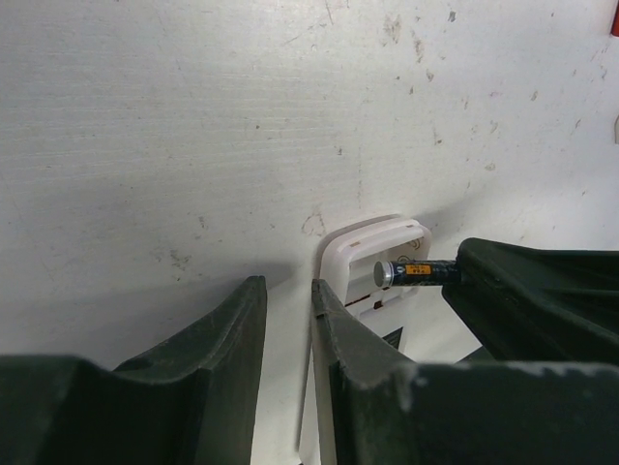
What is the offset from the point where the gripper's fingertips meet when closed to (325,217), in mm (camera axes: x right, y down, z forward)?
(14, -24, 11)

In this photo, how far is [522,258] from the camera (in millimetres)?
158

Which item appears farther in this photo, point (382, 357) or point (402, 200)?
point (402, 200)

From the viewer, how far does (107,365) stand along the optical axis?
0.409 feet

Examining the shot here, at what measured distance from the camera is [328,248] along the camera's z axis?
16.2 cm

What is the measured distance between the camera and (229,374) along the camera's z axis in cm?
7.9

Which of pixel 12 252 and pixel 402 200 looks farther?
pixel 402 200

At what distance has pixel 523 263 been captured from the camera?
6.09 inches

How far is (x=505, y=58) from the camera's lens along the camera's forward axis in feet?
0.637

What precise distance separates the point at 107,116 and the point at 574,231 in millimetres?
393

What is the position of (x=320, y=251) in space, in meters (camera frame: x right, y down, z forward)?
(0.004, 0.007, 0.166)

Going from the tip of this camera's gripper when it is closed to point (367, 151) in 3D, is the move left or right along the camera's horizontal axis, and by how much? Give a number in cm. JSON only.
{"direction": "right", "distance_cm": 3.0}

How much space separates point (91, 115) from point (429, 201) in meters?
0.152

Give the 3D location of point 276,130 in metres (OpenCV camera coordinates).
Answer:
(-0.010, -0.032, 0.130)

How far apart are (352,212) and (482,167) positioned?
0.094 meters

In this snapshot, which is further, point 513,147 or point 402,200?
point 513,147

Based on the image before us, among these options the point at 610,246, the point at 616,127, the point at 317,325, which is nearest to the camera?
the point at 317,325

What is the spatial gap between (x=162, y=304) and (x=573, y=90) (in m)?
0.263

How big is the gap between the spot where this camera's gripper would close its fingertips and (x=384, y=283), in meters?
0.036

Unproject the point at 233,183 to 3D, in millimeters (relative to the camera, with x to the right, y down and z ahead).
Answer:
(-23, -15, 128)

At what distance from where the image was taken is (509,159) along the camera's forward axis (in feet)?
0.777

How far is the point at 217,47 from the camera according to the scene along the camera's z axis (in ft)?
0.355

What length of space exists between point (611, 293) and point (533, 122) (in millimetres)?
135

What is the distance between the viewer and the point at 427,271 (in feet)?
0.528

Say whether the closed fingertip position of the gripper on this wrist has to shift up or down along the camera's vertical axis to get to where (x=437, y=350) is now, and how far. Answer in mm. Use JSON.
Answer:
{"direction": "down", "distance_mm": 61}

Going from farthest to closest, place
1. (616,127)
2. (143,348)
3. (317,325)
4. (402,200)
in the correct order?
(616,127) → (402,200) → (143,348) → (317,325)

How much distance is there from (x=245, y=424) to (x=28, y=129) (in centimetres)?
8.3
